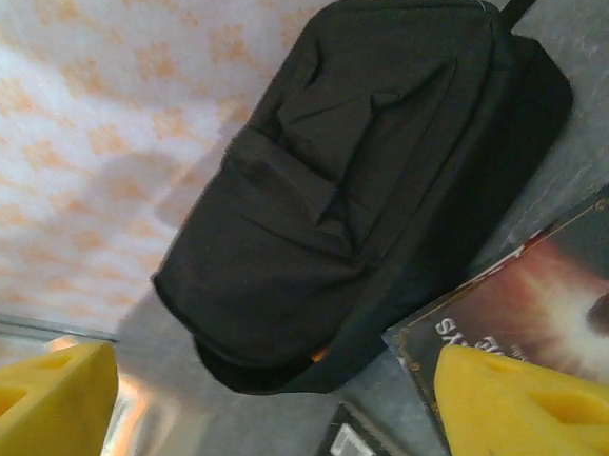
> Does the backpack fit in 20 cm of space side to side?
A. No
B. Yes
A
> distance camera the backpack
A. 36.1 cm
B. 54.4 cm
A
